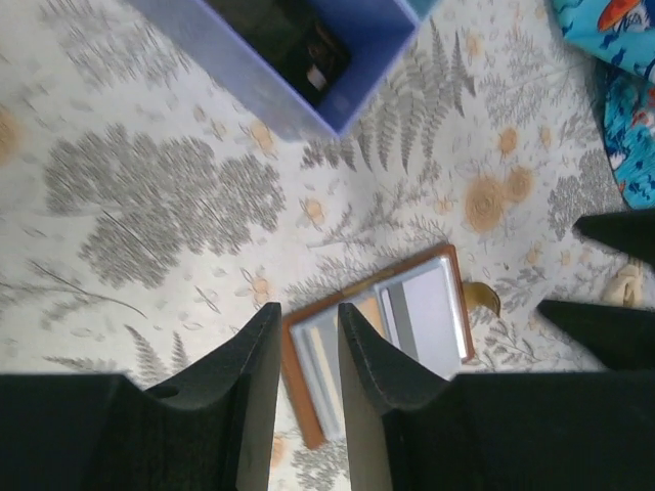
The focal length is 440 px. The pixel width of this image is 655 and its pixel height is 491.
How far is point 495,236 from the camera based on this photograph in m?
0.37

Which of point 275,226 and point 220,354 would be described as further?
point 275,226

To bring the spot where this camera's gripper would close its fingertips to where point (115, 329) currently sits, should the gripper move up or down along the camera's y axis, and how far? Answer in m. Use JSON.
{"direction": "down", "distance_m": 0.028}

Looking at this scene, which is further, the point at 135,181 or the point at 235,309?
the point at 235,309

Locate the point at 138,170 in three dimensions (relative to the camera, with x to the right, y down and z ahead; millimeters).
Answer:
(-104, -41, 240)

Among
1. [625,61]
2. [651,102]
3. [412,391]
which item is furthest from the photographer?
[651,102]

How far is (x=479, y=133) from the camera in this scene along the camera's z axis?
34.8 centimetres

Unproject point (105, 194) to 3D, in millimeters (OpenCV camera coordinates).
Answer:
(-120, -27, 234)

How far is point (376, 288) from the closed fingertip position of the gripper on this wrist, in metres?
0.17

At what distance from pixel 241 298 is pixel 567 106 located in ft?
1.07

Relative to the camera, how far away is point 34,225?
0.725 ft

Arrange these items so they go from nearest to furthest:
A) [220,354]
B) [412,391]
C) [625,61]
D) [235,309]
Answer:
[412,391]
[220,354]
[235,309]
[625,61]

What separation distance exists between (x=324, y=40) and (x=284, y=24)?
0.096ft

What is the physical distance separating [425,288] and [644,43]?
0.25m

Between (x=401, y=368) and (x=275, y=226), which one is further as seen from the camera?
(x=275, y=226)

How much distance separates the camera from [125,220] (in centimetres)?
24.0

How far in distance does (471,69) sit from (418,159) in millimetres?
83

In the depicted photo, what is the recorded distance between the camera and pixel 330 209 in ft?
0.98

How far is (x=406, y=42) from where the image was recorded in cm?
21.9

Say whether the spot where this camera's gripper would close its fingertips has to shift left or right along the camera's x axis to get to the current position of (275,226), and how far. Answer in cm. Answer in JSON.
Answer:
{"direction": "left", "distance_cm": 2.8}

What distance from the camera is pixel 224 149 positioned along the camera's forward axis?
260mm

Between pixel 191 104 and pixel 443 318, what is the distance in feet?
0.77

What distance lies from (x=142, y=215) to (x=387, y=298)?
0.17 metres

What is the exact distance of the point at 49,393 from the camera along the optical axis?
3.2cm

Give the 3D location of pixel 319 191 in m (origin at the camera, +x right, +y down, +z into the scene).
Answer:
(-0.005, -0.035, 0.292)

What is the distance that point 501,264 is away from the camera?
14.95 inches

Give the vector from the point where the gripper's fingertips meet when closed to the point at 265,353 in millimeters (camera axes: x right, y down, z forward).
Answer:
(-9, 5, -48)
